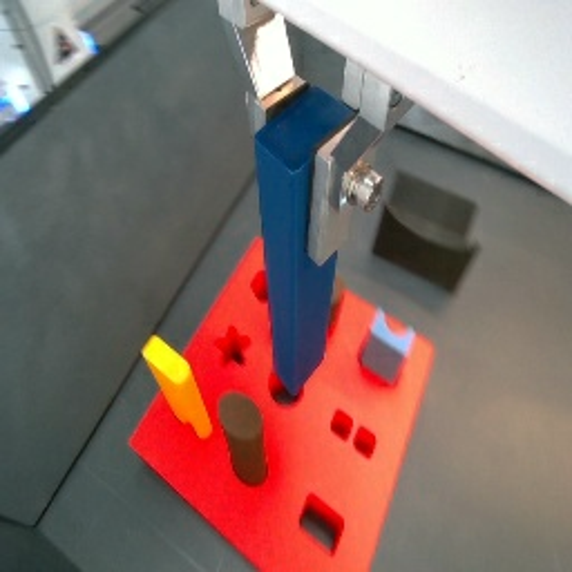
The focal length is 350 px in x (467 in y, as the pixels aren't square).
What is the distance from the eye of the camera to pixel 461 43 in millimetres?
66

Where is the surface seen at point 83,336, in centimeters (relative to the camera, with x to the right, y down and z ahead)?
(-21.6, 4.0, 38.4)

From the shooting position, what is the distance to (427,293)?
472 millimetres

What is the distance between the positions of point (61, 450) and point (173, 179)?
272 millimetres

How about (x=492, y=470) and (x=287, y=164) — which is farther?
(x=492, y=470)

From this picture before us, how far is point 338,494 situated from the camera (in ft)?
1.037

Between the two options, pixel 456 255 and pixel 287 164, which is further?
pixel 456 255

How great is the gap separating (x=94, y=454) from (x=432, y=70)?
1.383 ft

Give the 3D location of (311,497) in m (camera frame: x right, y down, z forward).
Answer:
(0.030, 0.146, 0.324)

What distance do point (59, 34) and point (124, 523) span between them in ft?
1.689

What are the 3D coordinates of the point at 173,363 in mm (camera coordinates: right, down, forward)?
(-79, 42, 261)

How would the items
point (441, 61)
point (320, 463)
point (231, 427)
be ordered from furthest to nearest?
point (320, 463) > point (231, 427) > point (441, 61)

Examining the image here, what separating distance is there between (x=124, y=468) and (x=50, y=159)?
260 millimetres

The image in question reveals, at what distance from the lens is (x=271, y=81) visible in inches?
5.05

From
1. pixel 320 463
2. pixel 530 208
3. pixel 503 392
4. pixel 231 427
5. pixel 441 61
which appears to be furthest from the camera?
pixel 530 208

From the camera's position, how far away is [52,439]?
1.173 feet

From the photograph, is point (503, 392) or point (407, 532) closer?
point (407, 532)

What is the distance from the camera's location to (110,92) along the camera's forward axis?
1.373 ft

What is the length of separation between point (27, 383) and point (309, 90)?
360 millimetres

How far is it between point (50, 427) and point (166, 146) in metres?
0.285

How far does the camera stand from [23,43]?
19.28 inches

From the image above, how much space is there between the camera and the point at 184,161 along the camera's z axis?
0.479m

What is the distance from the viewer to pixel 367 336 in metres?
0.354
